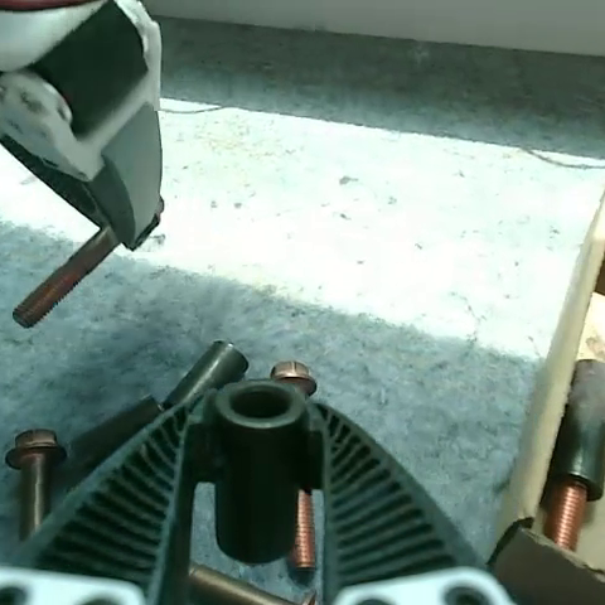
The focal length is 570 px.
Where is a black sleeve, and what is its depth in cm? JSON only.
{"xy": [256, 460], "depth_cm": 11.3}
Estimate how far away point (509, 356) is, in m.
0.232
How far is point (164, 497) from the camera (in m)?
0.093
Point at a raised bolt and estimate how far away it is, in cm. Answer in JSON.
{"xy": [74, 281], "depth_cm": 21.0}
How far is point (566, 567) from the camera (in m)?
0.140
